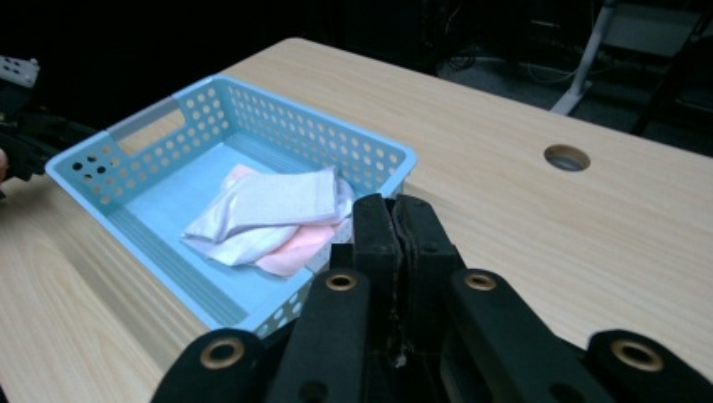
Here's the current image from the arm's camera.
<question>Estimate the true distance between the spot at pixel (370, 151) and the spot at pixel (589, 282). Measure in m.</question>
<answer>Just about 0.22 metres.</answer>
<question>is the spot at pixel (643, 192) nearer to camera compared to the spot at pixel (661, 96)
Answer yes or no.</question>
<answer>Yes.</answer>
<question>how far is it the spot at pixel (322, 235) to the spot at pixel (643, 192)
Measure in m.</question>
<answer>~0.34 metres</answer>
